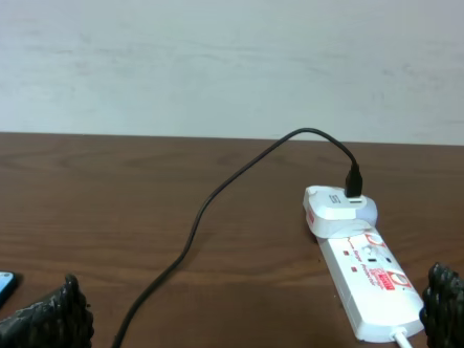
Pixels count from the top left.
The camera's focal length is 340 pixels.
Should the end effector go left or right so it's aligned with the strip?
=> For the strip, it's right.
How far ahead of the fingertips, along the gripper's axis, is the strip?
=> 0.176 meters from the fingertips.
